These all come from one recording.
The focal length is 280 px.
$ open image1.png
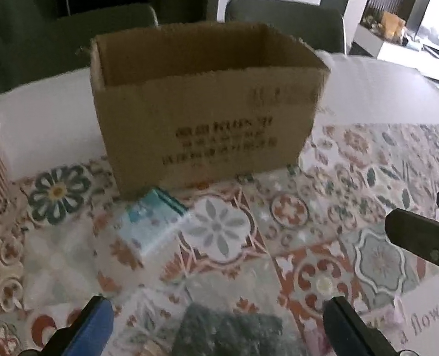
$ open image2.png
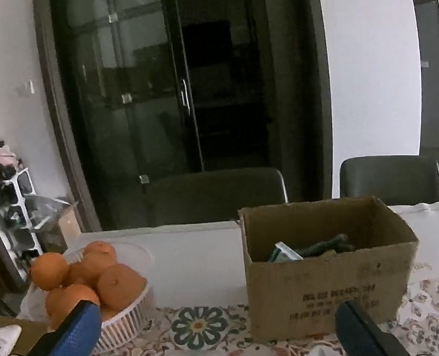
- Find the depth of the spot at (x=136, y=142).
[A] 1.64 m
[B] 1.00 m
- A
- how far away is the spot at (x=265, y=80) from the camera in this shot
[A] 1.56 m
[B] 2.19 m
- A
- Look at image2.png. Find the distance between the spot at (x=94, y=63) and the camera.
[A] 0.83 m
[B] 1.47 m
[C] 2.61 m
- B
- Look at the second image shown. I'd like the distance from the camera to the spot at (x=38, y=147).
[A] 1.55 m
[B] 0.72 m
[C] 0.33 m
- A
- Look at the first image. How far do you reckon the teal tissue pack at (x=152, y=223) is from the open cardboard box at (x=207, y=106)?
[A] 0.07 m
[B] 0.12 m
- B
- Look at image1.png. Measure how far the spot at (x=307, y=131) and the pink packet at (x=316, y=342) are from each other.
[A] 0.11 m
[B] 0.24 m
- B
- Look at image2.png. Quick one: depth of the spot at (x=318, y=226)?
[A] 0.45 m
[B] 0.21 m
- A
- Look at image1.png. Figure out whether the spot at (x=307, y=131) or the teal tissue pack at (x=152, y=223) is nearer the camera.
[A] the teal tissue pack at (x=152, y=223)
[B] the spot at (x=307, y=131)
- A
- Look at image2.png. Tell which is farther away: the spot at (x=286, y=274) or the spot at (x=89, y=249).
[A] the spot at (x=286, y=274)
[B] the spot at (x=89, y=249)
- B
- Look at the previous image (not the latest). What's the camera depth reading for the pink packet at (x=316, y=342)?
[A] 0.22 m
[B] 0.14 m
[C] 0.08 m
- A
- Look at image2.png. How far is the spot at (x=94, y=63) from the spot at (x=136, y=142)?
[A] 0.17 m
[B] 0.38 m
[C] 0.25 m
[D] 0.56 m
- D
